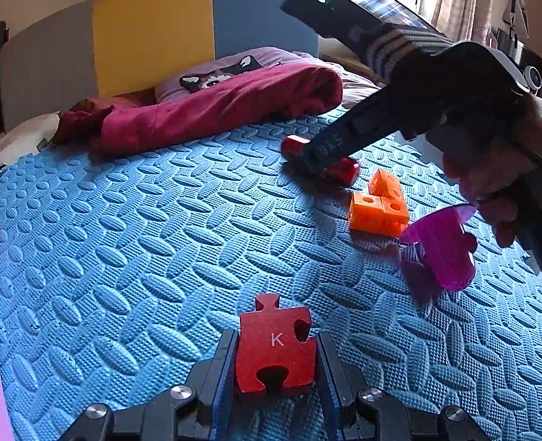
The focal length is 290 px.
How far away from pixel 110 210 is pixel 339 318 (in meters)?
0.182

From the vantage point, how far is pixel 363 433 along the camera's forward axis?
0.185ft

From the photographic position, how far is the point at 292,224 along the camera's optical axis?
193mm

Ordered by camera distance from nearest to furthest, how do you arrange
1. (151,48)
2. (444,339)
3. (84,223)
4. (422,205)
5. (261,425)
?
(261,425), (444,339), (84,223), (422,205), (151,48)

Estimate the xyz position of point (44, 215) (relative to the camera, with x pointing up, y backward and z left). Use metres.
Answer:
(0.014, -0.192, 0.198)

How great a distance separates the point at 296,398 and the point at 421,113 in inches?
5.27

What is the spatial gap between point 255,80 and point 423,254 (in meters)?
0.279

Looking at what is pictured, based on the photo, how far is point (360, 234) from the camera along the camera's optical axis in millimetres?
189

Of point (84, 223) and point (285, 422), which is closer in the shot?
point (285, 422)

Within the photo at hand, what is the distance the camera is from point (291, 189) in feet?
0.741

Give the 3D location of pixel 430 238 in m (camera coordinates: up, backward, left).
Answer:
(-0.008, -0.157, -0.099)

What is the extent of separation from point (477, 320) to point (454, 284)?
0.031 metres

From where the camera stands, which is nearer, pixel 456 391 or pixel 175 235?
pixel 456 391

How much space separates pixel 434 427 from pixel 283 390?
0.198 feet

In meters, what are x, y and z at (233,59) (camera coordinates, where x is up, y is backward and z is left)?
(0.470, -0.722, 0.107)

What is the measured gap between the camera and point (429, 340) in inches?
5.00

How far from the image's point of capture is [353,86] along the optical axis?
586 millimetres

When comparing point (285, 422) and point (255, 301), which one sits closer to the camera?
point (285, 422)

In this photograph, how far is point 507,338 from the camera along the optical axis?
0.124m

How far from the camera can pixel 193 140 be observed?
0.294 m

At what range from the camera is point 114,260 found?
6.20 inches

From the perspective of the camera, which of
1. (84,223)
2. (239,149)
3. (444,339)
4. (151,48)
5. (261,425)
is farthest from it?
(151,48)

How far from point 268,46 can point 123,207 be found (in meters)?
0.859
